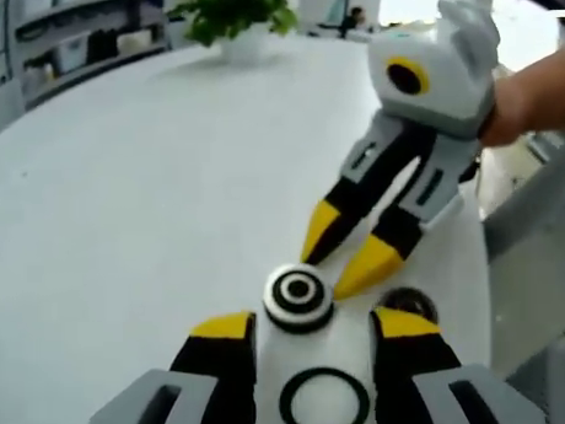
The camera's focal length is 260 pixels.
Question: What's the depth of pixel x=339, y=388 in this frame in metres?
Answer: Pixel x=339, y=388 sits about 0.120 meters away.

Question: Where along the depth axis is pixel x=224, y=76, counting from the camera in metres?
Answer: The camera is 0.560 meters from pixel x=224, y=76.

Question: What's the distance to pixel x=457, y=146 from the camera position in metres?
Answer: Looks like 0.130 meters.

